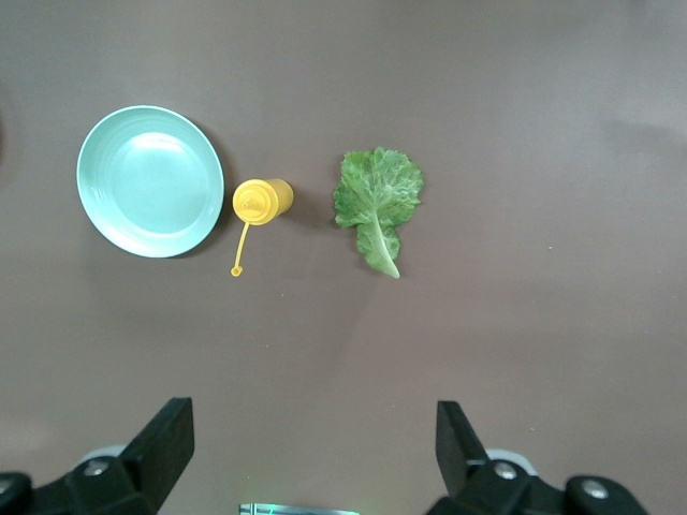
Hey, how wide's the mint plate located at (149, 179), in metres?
0.198 m

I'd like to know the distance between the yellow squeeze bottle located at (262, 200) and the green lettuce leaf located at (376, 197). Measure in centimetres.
17.9 cm

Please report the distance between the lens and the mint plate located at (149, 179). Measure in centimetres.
56.7 cm

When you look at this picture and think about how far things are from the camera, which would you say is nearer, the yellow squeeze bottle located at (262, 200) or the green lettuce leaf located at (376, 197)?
the yellow squeeze bottle

